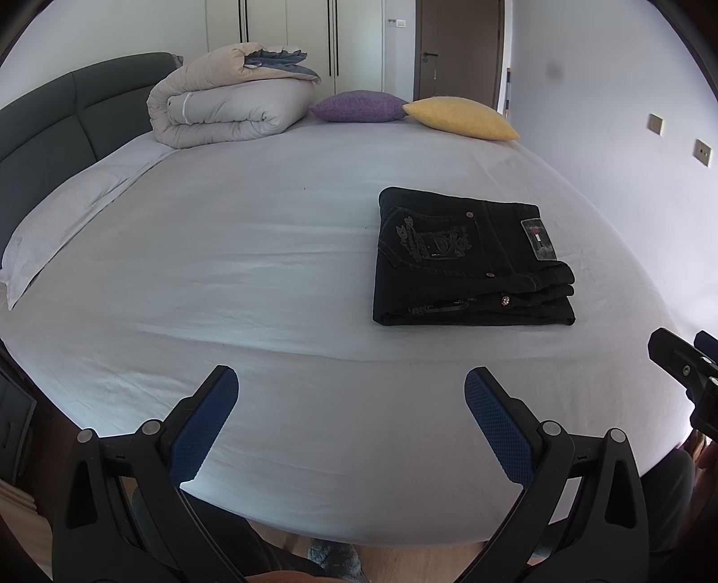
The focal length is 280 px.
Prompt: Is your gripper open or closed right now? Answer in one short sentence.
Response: My gripper is open.

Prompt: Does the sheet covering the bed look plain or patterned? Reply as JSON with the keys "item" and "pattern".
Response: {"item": "bed sheet", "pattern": "plain"}

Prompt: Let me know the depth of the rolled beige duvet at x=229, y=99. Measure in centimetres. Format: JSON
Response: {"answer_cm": 76.6}

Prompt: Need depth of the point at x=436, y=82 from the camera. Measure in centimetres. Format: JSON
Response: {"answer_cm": 209.5}

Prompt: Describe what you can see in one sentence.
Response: A folded pair of black jeans lies on a bed with a white sheet, with a rolled duvet and purple and yellow cushions further back and my gripper's fingers in the foreground.

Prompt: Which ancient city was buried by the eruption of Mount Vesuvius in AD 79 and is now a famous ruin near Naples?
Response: Pompeii

